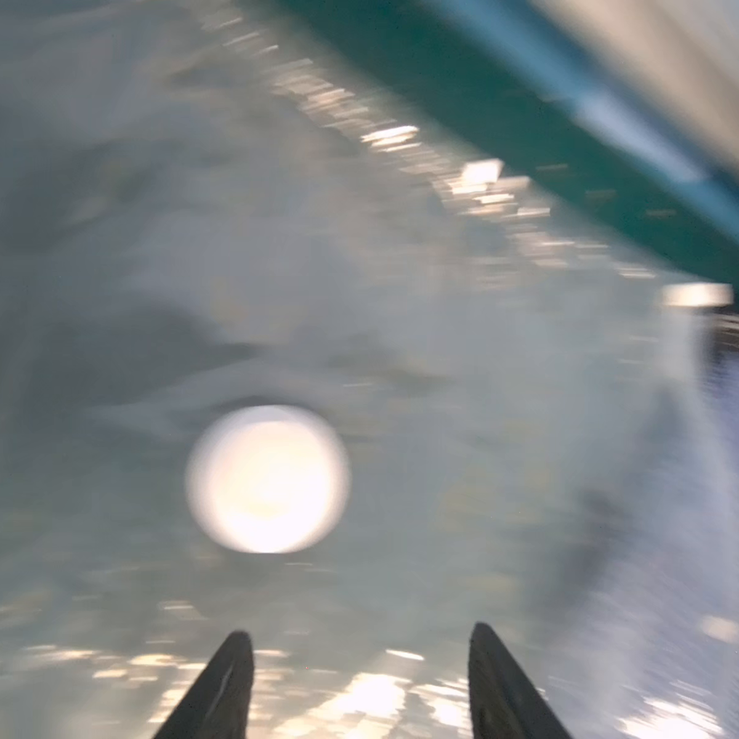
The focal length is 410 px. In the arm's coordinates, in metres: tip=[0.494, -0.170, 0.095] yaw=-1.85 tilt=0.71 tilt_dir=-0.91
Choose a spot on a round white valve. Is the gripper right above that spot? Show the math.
Round white valve: at (268, 479)
Going straight down, the gripper lands at: (279, 529)
Error right in the image ≈ -0.004 m
Error up in the image ≈ 0.019 m
Image right, in the arm's axes = (cos(yaw), sin(yaw)) = (cos(-1.85), sin(-1.85)) = (-0.276, -0.961)
Image up, in the arm's axes = (-sin(yaw), cos(yaw)) = (0.961, -0.276)
Move = error right × image right + error up × image up = -0.004 × (-0.276, -0.961) + 0.019 × (0.961, -0.276) = (0.019, -0.001) m
Target = tip + move = (0.494, -0.170) + (0.019, -0.001) = (0.513, -0.171) m
Distance to move = √(0.019² + (-0.001)²) = 0.019 m
Lined up (within 0.02 m)? 0.019 < 0.02, so yes
